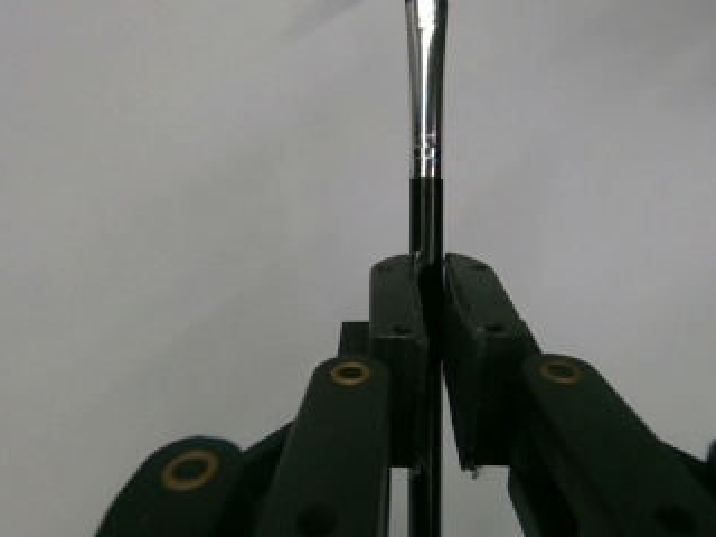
Distance of the point at (173, 215) relative to the point at (390, 269) in m? Digits only.
Answer:
0.132
how far apart the point at (688, 267) and the point at (616, 347)
Use m. Digits only.
Answer:
0.047
The point at (464, 146) to the point at (5, 455), how far in m? Digits only.
Answer:
0.200
Range to the point at (616, 347) in m? Digits only.
Answer:
0.168
